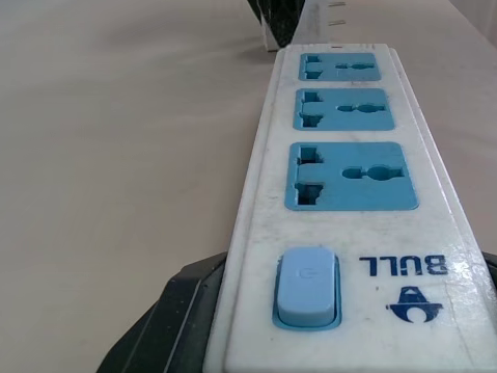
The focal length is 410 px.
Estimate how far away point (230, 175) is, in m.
0.164
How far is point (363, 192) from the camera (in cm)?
10.5
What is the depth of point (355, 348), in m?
0.071
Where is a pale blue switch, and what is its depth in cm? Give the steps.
Position in the image: (307, 286)
Opposite edges: (277, 288), (337, 288)
Size in pixels = 337 - 277 = 60 px
True size ~ 1.1 cm
Depth = focal length * true size / size in pixels = 410 * 1.1 / 60 = 7.5 cm
